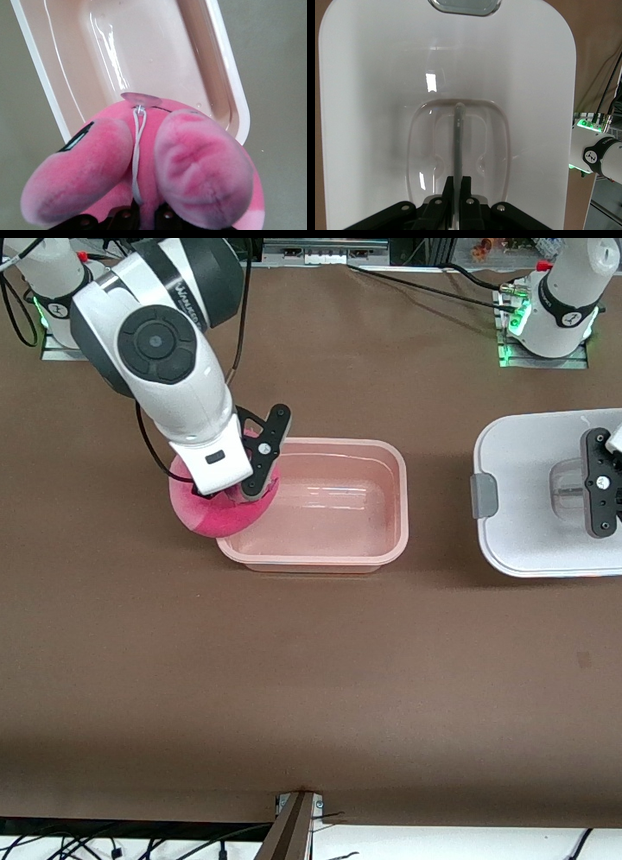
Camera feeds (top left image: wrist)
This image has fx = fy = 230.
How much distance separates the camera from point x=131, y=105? 15.7 centimeters
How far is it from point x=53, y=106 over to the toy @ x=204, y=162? 26.3 centimeters
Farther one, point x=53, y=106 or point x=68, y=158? point x=53, y=106
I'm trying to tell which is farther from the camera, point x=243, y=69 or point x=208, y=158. point x=243, y=69
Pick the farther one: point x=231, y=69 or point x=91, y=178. point x=231, y=69
